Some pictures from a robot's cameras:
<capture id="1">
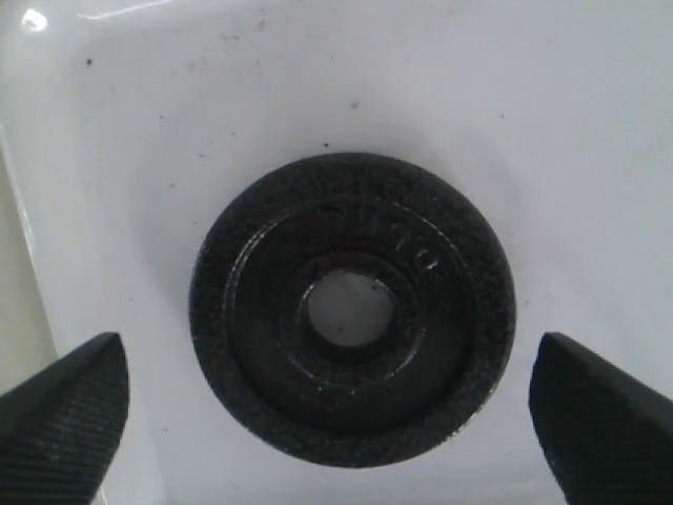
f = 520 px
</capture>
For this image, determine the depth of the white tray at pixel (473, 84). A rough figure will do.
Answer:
I'd estimate 14 cm.
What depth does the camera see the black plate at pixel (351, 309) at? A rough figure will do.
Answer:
Roughly 15 cm.
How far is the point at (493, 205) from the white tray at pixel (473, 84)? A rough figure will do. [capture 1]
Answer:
About 3 cm, straight-line.
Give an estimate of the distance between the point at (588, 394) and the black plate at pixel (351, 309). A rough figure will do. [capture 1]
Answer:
Roughly 7 cm.
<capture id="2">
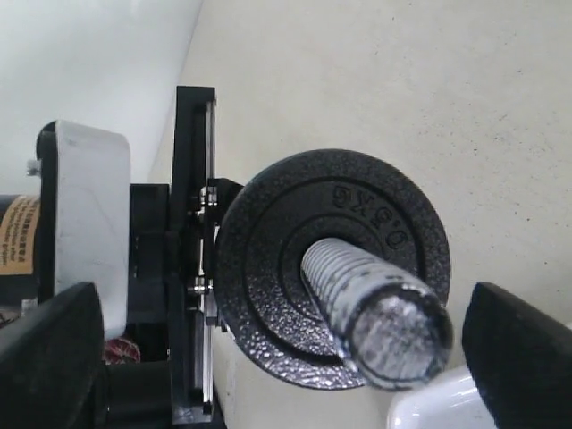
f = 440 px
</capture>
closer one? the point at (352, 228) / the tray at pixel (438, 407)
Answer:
The point at (352, 228) is closer.
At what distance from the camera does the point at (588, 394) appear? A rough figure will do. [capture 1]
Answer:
Looks like 9 cm.
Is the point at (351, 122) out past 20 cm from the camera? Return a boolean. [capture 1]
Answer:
false
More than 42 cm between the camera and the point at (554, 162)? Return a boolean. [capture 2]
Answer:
false
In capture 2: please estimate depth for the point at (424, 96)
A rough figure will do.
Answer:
It's roughly 32 cm from the lens.
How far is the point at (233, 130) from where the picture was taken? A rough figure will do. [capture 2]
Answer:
59 cm or so.
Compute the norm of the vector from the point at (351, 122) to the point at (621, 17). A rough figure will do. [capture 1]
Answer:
8 cm or so.
